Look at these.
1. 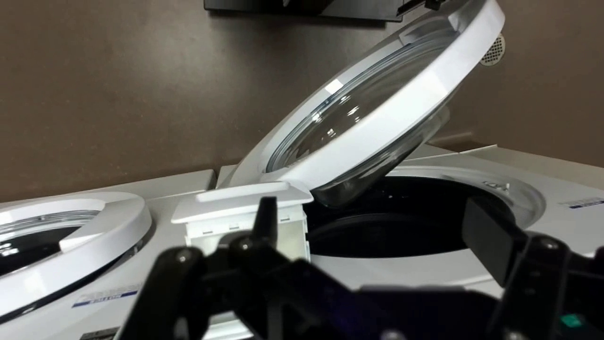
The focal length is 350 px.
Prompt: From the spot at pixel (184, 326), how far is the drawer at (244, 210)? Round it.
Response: 10 inches

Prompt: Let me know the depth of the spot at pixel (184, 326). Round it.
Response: 3 inches

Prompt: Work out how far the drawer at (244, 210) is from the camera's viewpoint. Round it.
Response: 13 inches

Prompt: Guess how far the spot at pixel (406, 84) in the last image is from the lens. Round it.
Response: 15 inches

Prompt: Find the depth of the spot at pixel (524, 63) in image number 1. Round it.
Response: 52 inches

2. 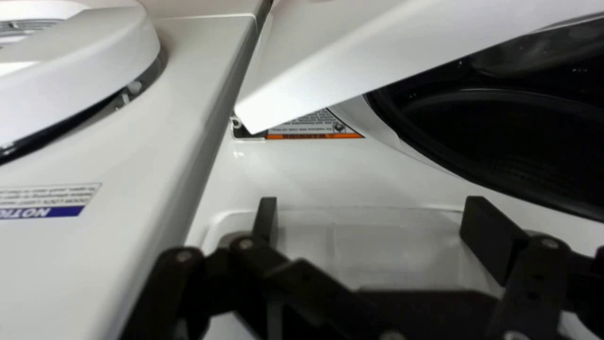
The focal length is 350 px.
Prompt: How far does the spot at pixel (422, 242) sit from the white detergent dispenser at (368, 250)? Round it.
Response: 1 inch

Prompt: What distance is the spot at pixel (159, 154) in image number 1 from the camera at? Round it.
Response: 44 inches

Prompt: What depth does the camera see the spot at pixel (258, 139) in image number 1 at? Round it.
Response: 46 inches

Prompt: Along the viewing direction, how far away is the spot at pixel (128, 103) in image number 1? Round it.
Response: 42 inches

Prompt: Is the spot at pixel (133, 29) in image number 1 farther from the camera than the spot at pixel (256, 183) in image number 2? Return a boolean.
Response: True

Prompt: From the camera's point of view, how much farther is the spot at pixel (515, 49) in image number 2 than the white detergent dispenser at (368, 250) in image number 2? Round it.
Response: 5 inches

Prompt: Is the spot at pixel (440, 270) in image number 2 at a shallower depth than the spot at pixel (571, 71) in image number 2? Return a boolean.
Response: True

